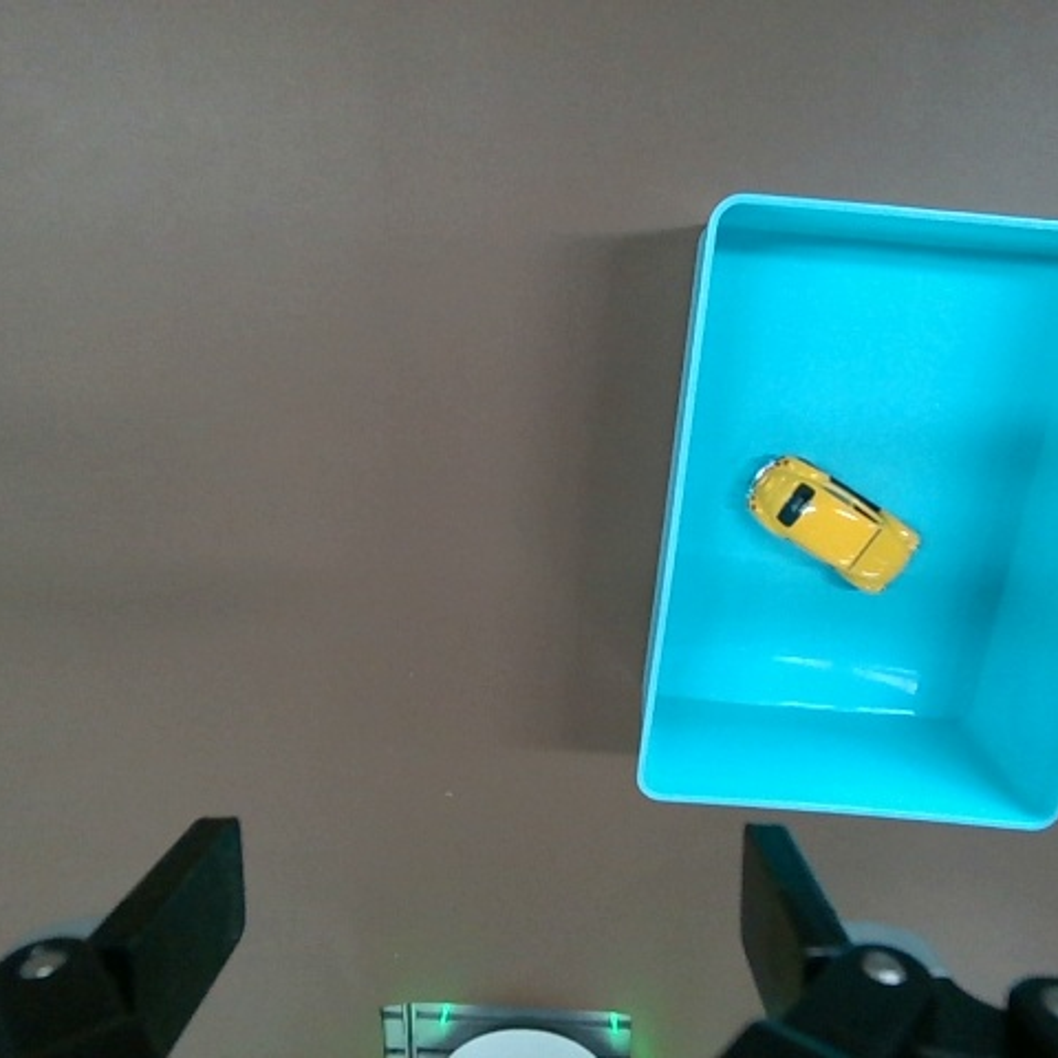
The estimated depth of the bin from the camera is 510 mm.
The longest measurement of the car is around 103 mm.
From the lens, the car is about 487 mm away.
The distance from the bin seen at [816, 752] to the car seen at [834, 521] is 140 mm.
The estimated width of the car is 43 mm.
